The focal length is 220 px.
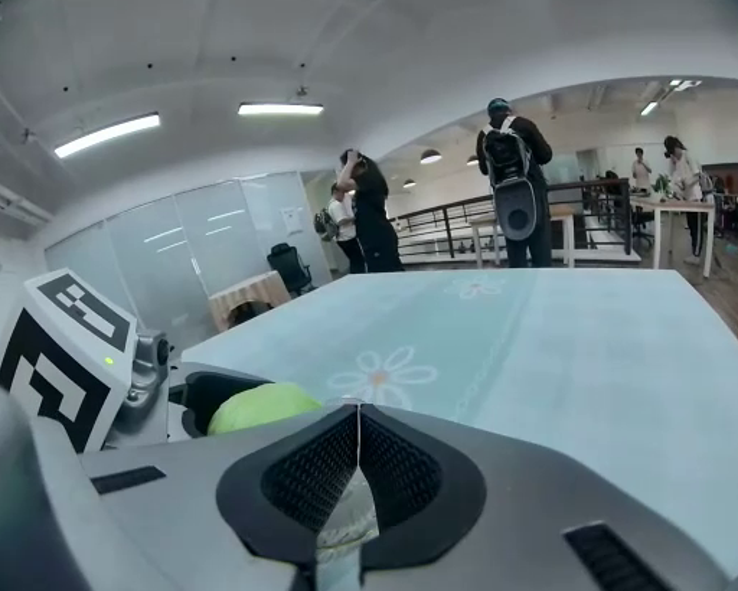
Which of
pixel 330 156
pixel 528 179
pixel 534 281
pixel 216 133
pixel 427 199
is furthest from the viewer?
pixel 427 199

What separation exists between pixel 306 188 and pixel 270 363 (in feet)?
12.28

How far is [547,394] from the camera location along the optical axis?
184 millimetres

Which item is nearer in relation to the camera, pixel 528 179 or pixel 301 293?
pixel 528 179

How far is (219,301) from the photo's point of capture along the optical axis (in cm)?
208.4

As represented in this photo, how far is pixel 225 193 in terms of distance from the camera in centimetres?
255.3

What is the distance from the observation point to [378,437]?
8.1cm

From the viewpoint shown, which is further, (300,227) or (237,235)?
(300,227)

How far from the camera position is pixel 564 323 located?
0.899ft

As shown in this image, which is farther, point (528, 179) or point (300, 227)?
point (300, 227)

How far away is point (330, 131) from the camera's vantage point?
3446 mm

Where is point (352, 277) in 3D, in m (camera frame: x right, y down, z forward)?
(-0.079, -0.086, 1.026)

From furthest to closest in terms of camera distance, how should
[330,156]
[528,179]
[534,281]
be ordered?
1. [330,156]
2. [528,179]
3. [534,281]

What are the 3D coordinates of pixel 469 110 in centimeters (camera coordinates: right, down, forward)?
(133.1, -245.2, 221.8)

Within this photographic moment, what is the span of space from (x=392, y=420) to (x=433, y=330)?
12.59 inches

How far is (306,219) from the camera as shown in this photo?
11.143 feet

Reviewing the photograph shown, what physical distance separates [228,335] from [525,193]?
1933 mm

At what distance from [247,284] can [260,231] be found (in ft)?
3.64

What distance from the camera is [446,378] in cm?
26.3

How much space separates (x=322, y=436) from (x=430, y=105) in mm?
3740

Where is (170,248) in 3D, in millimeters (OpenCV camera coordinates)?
(-2522, -600, 2164)

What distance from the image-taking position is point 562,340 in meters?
0.24

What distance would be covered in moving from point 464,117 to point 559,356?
339.6 cm
